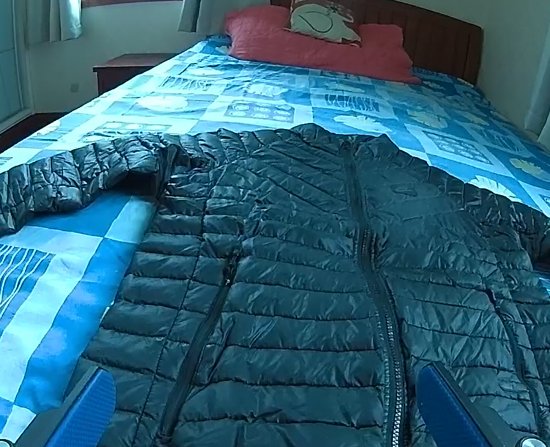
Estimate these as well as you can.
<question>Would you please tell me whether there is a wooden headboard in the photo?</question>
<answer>Yes, there is a wooden headboard at the far end of the bed.</answer>
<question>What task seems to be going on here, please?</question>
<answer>It looks like a garment laid out on a bed is about to be folded or straightened.</answer>
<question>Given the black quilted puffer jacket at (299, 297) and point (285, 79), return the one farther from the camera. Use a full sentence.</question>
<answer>Comparing how far the black quilted puffer jacket at (299, 297) and point (285, 79) are from the camera, the farther is point (285, 79).</answer>
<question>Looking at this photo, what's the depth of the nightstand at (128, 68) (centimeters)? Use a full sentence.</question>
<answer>The nightstand at (128, 68) appears at a camera distance of 164.0 cm.</answer>
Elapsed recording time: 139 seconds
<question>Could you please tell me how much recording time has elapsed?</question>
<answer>The elapsed recording time is 139 seconds.</answer>
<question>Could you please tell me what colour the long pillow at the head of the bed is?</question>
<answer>The long pillow is a pinkish red.</answer>
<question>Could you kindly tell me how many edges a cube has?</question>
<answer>A cube has 12 edges.</answer>
